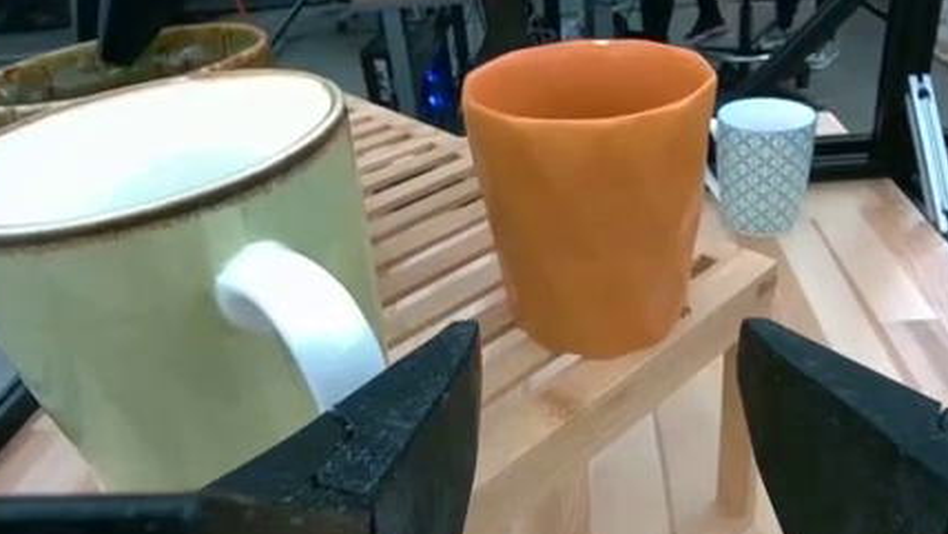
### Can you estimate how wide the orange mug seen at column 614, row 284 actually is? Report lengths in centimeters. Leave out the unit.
7.7

